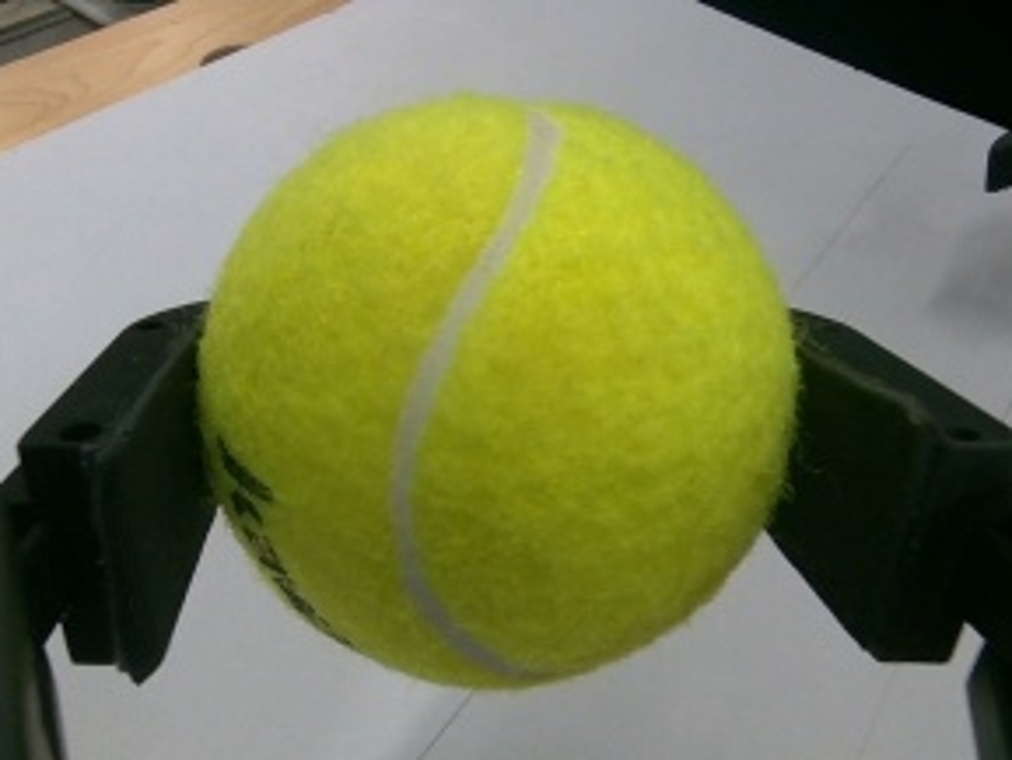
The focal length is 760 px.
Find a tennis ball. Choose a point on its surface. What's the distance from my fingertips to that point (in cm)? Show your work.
Where the fingertips would meet: at (464, 387), depth: about 10.8 cm
Tennis ball: at (498, 362), depth: about 5.6 cm
Ahead = object depth - fingertip depth = 5.6 - 10.8 = -5.2 cm
Right of the fingertips: about 0.0 cm
Down from the fingertips: about 0.0 cm
Distance = sqrt(ahead^2 + right^2 + down^2) = sqrt((-5.2)^2 + 0.0^2 + 0.0^2) = 5.2 cm
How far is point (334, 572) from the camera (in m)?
0.07
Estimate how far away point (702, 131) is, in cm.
40.0
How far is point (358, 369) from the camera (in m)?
0.06
